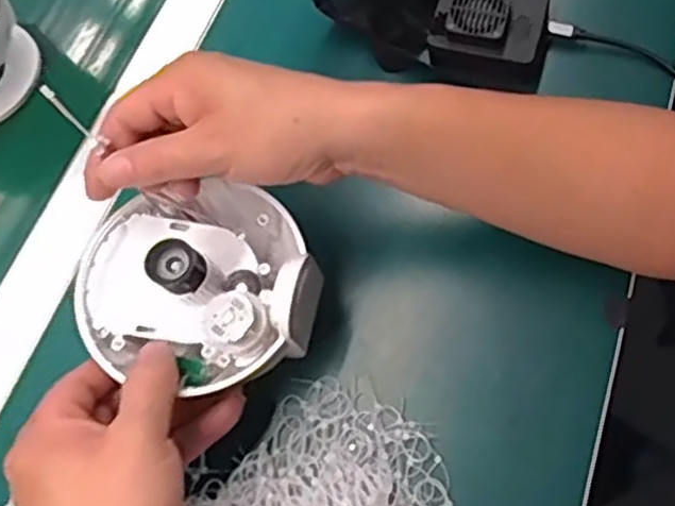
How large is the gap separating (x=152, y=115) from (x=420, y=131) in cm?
13.5

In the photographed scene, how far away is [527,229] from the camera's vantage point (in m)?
0.401

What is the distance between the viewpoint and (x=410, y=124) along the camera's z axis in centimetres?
35.5

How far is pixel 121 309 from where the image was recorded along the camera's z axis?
1.391 feet

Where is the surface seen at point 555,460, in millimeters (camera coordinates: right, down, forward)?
(128, 121, 428)

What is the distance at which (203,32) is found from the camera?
558mm

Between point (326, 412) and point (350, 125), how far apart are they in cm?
18.4

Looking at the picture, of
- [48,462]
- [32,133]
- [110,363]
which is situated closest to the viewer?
[48,462]

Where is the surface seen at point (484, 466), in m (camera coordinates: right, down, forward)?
(0.087, 0.123, 0.435)

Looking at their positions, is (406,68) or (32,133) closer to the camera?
(406,68)

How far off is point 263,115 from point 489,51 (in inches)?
7.47

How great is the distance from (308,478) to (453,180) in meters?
0.186

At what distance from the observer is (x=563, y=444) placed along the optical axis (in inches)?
16.89

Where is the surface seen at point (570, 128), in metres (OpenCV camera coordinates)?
(0.124, -0.066, 0.370)

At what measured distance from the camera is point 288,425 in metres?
0.456

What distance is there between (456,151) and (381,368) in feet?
0.516

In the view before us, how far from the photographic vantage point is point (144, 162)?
37.9 centimetres

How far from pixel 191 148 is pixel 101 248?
0.099m

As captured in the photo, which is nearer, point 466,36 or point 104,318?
point 104,318

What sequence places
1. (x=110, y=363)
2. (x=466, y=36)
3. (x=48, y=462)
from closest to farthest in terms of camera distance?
(x=48, y=462) → (x=110, y=363) → (x=466, y=36)

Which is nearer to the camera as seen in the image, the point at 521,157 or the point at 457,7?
the point at 521,157

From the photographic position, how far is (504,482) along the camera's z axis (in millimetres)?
431

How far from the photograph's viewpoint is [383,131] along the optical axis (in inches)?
14.01
